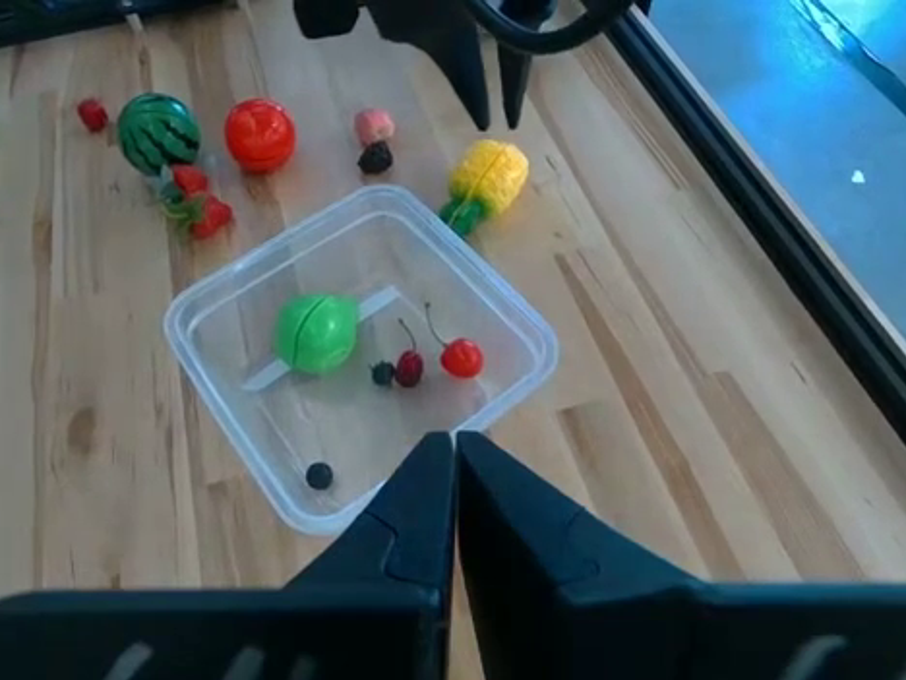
Question: Is the green fruit located at (316, 326) broader than 0.065m? (yes/no)
Answer: no

Question: Picture-wise, does getting the green fruit located at (316, 326) to the small dark berry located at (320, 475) require moving it down or up?
Answer: down

Question: Assuming the camera doesn't move, which way should the green fruit located at (316, 326) be pushed sideways so it sits in the horizontal centre of the image?
Answer: right

